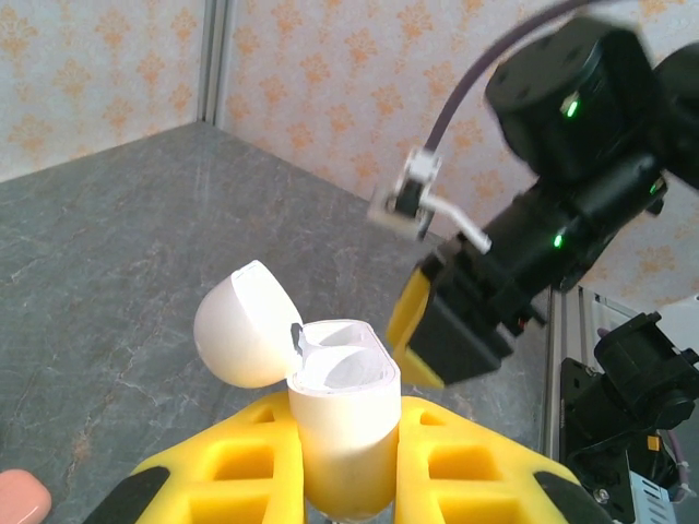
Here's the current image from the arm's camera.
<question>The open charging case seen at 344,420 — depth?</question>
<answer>7.1 centimetres or so.</answer>
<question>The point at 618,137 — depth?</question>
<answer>Close to 22.5 centimetres.</answer>
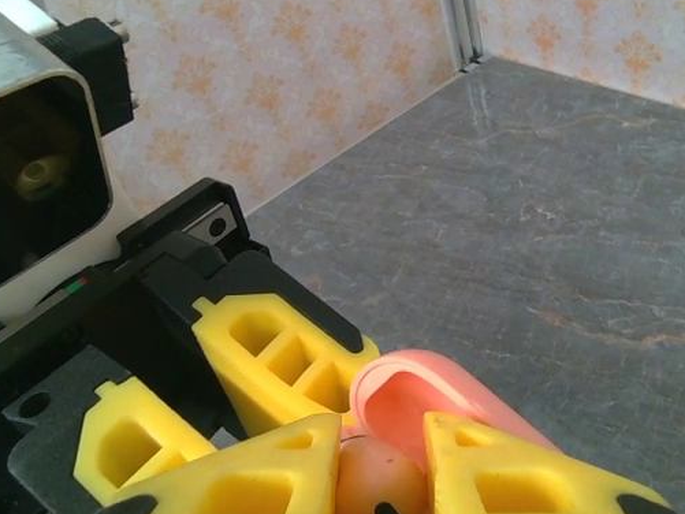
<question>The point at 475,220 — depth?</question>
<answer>54.3 centimetres or so.</answer>
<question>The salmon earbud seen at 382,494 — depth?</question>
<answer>Close to 8.2 centimetres.</answer>
